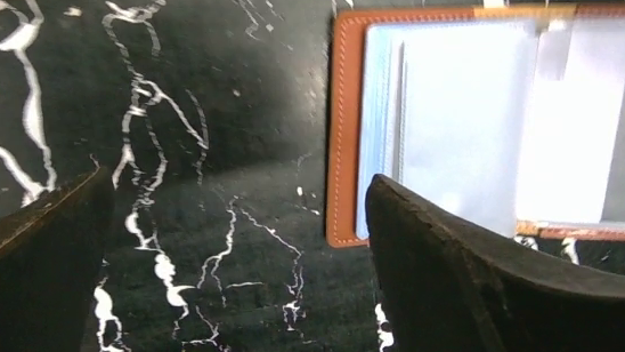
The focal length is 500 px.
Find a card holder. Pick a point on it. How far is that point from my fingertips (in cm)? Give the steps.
Where the fingertips would meet: at (235, 181), depth ≈ 14.9 cm
Card holder: at (525, 109), depth ≈ 20.6 cm
Forward = object depth - fingertip depth = 20.6 - 14.9 = 5.7 cm
Right of the fingertips ≈ 12.1 cm
Down from the fingertips ≈ -2.3 cm
Straight-line distance = sqrt(forward^2 + right^2 + down^2) = sqrt(5.7^2 + 12.1^2 + (-2.3)^2) = 13.6 cm
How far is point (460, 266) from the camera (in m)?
0.086
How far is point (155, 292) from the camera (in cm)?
22.7
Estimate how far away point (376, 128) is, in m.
0.206
